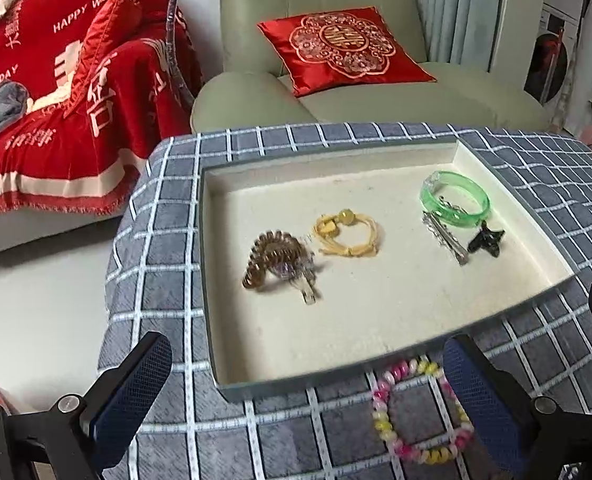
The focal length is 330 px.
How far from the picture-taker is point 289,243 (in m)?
0.247

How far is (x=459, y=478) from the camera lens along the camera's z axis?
0.135 meters

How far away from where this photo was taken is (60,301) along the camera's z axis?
863 mm

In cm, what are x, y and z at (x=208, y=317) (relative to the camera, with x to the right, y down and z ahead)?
(-5.3, 4.7, 18.7)

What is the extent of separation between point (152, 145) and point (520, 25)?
138.2cm

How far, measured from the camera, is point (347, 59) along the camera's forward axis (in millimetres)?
767

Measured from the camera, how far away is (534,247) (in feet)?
0.805

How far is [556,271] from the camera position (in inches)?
8.61

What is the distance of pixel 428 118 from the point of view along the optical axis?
0.632 meters

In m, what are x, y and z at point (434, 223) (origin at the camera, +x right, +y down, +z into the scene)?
(0.122, -0.015, 0.268)

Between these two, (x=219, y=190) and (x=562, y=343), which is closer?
(x=562, y=343)

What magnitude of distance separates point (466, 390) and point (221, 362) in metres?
0.139

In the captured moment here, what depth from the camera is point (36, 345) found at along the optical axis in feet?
2.463

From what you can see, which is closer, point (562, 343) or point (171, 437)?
point (171, 437)

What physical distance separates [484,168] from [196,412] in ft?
1.135

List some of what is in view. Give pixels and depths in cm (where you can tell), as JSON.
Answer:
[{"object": "brown coiled bracelet", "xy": [276, 258]}, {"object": "red cover", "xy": [43, 68]}, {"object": "green armchair", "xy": [329, 39], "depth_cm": 78.6}, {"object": "yellow cord bracelet", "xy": [347, 232]}, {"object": "cream-lined tray", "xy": [355, 345], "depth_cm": 20.1}, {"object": "silver clip", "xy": [446, 236], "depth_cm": 25.6}]

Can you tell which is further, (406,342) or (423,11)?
(423,11)
